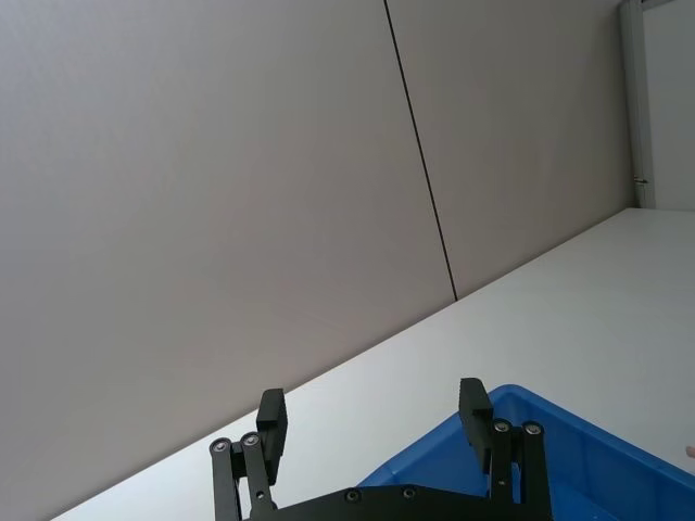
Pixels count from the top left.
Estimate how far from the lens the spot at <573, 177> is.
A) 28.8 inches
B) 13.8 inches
A)

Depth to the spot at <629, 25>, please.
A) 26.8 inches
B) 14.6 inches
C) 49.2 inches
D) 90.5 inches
A)

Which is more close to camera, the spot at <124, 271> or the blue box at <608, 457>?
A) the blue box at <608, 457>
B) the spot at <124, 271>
A)

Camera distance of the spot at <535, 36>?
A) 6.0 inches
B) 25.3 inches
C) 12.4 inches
B)

